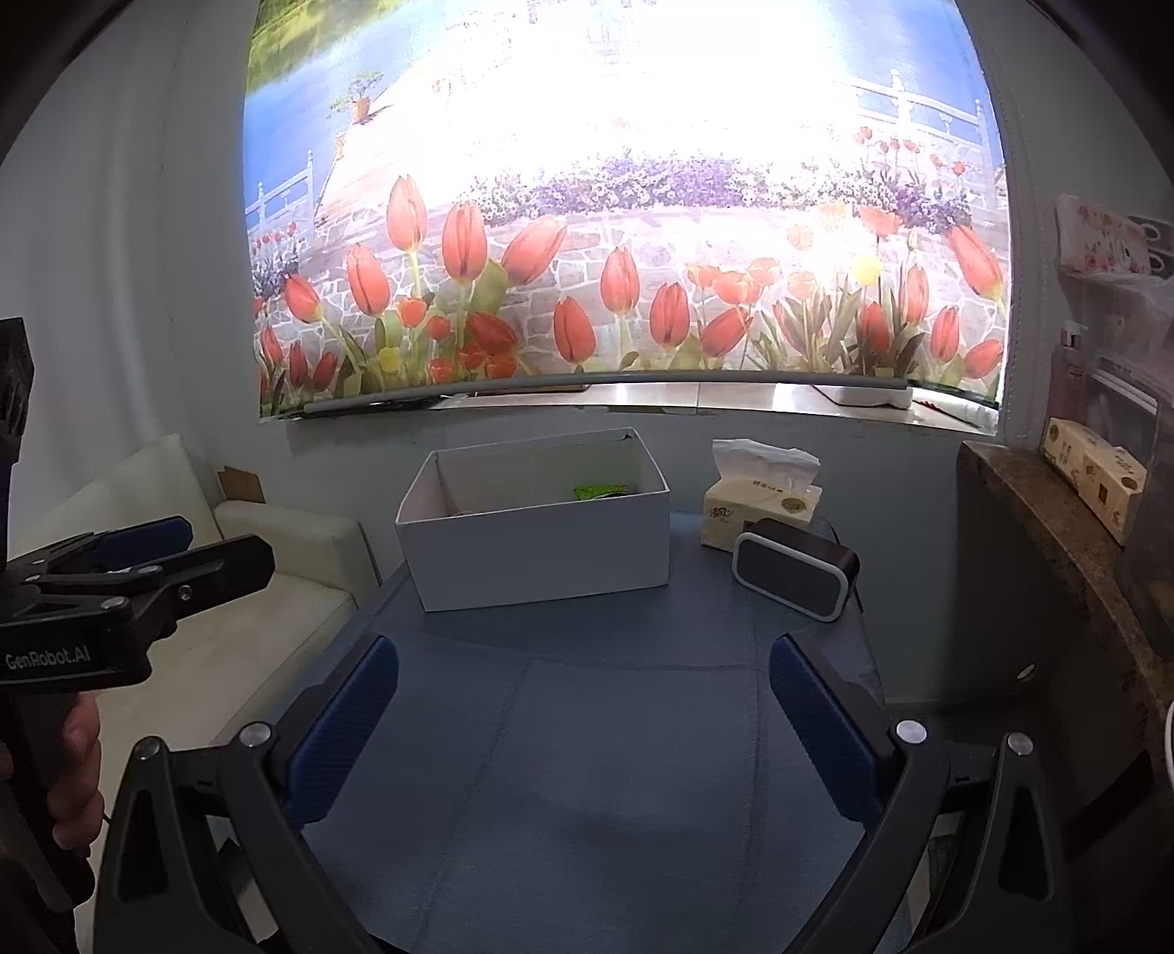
**The cream tissue pack at (764, 481) lands on which side, left or right, if the image is flipped side-to-side?**
left

**Which is nearer to bumping into the top border of the picture: the tulip-print blind at (483, 190) or the cream tissue pack at (764, 481)?**
the tulip-print blind

**If a tool sweeps the cream tissue pack at (764, 481) rightward in the camera image, does the cream tissue pack at (764, 481) get closer to the tulip-print blind at (483, 190)?**
no

